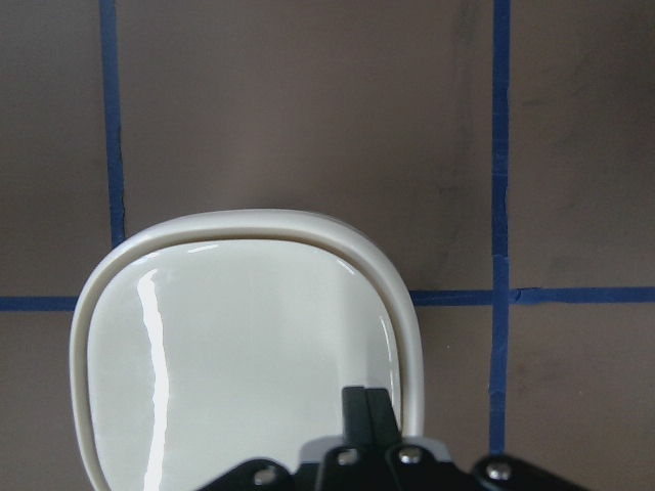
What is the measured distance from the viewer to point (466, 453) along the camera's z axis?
31.0 cm

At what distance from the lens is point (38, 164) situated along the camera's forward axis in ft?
0.990

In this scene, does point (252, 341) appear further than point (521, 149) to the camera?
No

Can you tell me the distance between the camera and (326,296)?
0.553 ft

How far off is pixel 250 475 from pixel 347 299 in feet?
0.246

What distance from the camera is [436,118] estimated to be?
0.290 m

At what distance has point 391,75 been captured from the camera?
0.945 feet

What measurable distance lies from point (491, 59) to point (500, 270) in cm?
12.9

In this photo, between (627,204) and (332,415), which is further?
(627,204)

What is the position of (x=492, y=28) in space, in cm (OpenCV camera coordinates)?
(9.5, -12.8, 28.3)

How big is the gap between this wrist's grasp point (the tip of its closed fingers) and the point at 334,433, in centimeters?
2.2

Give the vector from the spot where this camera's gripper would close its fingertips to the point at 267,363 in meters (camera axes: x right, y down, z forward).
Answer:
(-0.035, -0.016, 0.013)

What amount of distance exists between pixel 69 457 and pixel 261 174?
0.237 meters

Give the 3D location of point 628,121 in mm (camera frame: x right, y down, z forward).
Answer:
(179, -73, 285)

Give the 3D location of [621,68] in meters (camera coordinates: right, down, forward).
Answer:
(0.173, -0.105, 0.282)

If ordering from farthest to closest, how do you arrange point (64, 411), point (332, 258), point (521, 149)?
1. point (64, 411)
2. point (521, 149)
3. point (332, 258)

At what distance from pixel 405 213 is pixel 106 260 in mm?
179

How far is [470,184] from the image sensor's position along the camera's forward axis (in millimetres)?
293

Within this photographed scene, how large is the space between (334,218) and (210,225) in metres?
0.136

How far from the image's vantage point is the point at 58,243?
30.7cm

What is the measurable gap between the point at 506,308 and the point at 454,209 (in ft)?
0.233

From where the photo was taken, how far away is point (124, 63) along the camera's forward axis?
29.4 centimetres

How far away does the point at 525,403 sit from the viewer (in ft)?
1.000

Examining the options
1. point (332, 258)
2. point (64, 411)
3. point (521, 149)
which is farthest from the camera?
point (64, 411)

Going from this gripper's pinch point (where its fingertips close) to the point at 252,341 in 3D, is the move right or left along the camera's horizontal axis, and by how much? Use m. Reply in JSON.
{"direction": "left", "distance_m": 0.040}

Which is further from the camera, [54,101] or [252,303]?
[54,101]

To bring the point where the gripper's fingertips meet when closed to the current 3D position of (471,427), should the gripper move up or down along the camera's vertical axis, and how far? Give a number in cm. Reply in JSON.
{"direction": "down", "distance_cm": 6.0}
